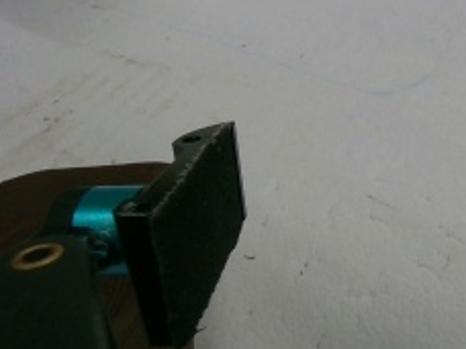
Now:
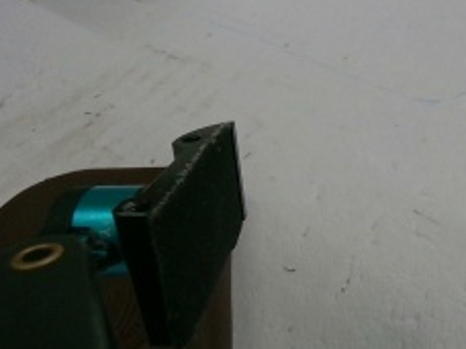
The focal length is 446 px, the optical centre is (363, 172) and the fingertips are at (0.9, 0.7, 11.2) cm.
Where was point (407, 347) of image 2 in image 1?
[363, 322]
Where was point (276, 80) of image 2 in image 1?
[235, 79]
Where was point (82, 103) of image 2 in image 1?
[40, 109]
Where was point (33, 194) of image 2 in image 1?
out of view
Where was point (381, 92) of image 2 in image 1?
[336, 87]
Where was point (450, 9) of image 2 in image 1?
[402, 6]
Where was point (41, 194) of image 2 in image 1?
[11, 197]
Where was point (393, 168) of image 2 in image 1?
[348, 157]
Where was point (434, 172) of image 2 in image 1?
[387, 159]
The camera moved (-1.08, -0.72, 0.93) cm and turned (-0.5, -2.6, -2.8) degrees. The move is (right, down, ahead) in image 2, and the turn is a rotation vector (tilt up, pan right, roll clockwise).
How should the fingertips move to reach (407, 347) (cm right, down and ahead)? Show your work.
In image 1: (363, 322)
Lens distortion: small
With the camera's turn undone = (363, 322) rotated by (0.5, 2.6, 2.8) degrees = (376, 318)
Disparity in x = 376 - 407 = -31 px
Pixels from centre = 376 - 363 = 13 px
Depth = (focal length × move right - pixels from centre × move ahead) / disparity = (446 × (-1.08) - 13 × 0.93) / (-31) = (-481.68 - 12.09) / (-31) = -493.77 / (-31) = 15.9 cm
Right of the camera = (x - centre x) × depth / focal length = (407 - 363) × 15.9 / 446 = 1.6 cm
Down from the camera = (y - centre y) × depth / focal length = (347 - 172) × 15.9 / 446 = 6.2 cm
Offset = (right, down, depth) - fingertips = (1.6, 6.2, 15.9) - (0.9, 0.7, 11.2) = (0.7, 5.5, 4.7) cm
Is that point where the fingertips would close? no
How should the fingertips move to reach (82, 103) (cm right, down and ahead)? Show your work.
In image 1: (40, 109)
Lens distortion: small
With the camera's turn undone = (40, 109) rotated by (0.5, 2.6, 2.8) degrees = (73, 92)
Disparity in y = 92 - 103 = -11 px
Pixels from centre = 92 - 172 = -80 px
Depth = (focal length × move down - pixels from centre × move ahead) / disparity = (446 × (-0.72) - (-80) × 0.93) / (-11) = (-321.12 - (-74.4)) / (-11) = -246.72 / (-11) = 22.4 cm
Right of the camera ≈ -14.2 cm
Down from the camera ≈ -3.6 cm
Offset = (right, down, depth) - fingertips = (-14.2, -3.6, 22.4) - (0.9, 0.7, 11.2) = (-15.1, -4.3, 11.2) cm
Is that point where the fingertips would close? no
